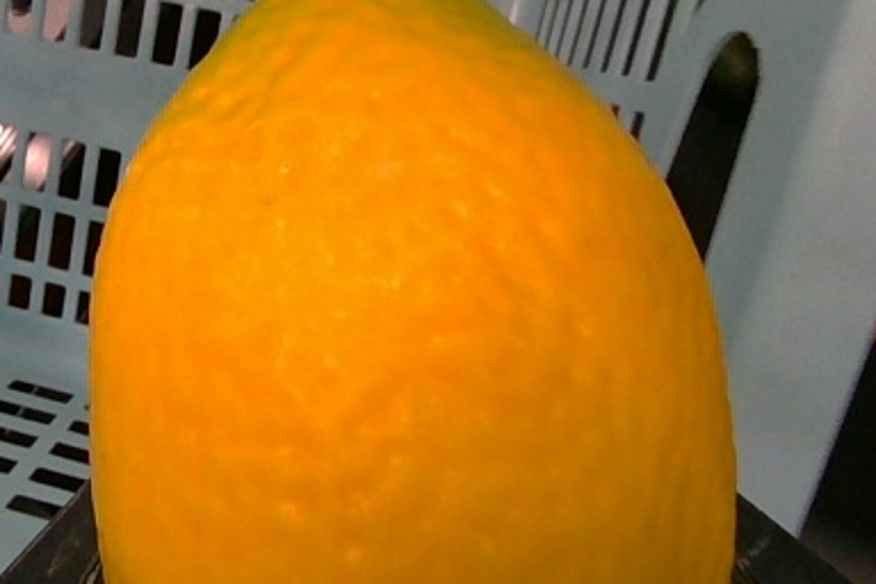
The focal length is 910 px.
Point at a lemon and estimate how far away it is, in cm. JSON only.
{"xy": [416, 475], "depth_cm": 6.1}
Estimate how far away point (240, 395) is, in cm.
6.3
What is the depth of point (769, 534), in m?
0.076
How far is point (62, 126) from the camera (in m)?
0.333
